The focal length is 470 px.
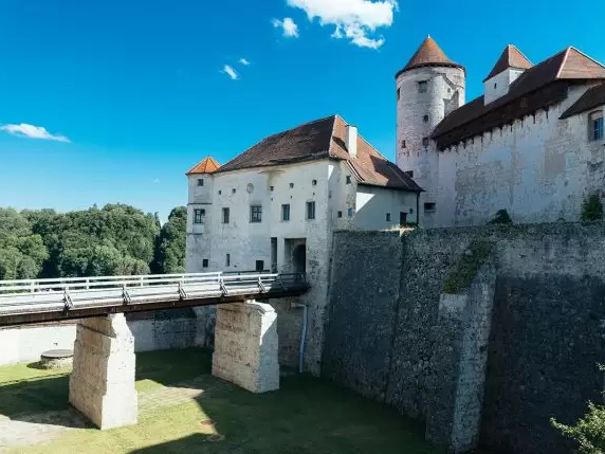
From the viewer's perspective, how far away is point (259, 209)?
27.7 meters

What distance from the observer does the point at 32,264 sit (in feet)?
193

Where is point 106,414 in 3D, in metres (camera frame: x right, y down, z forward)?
(-6.64, 6.34, 16.07)

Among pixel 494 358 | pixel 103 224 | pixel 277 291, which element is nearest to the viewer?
pixel 494 358

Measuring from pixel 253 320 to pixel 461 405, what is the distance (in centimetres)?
942

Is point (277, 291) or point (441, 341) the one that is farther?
point (277, 291)

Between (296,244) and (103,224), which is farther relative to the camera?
(103,224)

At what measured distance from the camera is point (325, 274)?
2345cm

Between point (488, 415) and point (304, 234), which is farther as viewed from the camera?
point (304, 234)

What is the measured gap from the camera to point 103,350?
16.8m

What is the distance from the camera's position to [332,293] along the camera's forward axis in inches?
916

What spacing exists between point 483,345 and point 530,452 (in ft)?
10.8

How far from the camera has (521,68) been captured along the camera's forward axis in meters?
26.2

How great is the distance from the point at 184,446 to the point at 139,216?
57.7m

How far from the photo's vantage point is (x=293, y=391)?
20390 mm

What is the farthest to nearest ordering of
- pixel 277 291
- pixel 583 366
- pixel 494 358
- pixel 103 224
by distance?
pixel 103 224 > pixel 277 291 > pixel 494 358 > pixel 583 366

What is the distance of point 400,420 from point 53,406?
1311 cm

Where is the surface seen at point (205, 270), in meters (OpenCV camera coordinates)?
(-6.28, 2.82, 30.71)

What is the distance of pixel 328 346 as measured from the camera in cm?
2269

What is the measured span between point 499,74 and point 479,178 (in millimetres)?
6119

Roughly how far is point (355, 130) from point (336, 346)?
454 inches

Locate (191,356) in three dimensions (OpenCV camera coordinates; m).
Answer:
(-6.21, 7.27, 26.61)

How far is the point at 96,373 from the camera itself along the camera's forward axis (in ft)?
55.6
